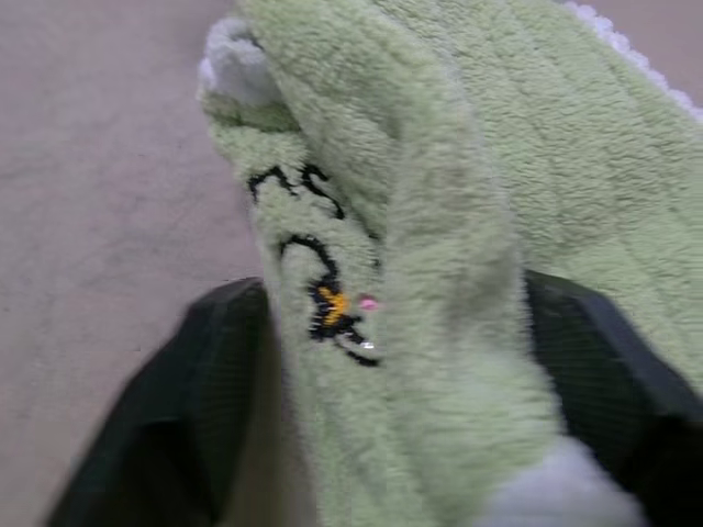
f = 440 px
Input: what depth is the surface at <285, 381> at
Output: It's roughly 9.3 cm from the lens.
Input: what depth is the surface at <690, 160> at
Output: It's roughly 9.8 cm from the lens.
Input: what depth is the surface at <305, 380> at
Output: It's roughly 8.1 cm from the lens.
Input: what depth is the surface at <272, 235> at
Output: It's roughly 9.1 cm from the lens.
